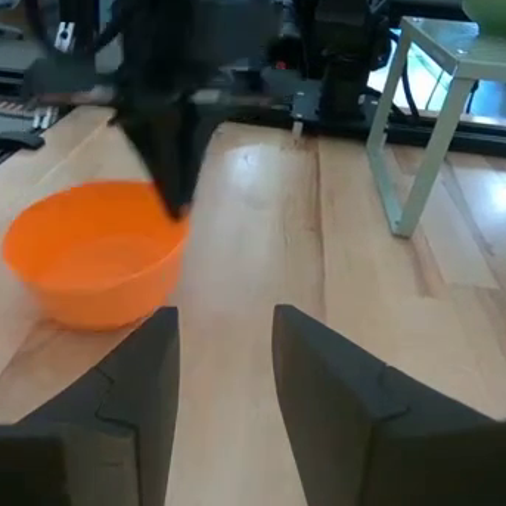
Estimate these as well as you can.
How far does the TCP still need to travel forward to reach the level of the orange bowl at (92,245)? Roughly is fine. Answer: 26 cm.
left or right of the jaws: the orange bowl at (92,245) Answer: Left.
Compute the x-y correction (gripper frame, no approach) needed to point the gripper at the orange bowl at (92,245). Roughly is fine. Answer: Left by 8 cm and down by 8 cm.
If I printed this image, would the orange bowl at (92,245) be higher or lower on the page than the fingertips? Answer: Higher.
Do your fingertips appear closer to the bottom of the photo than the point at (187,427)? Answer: No.
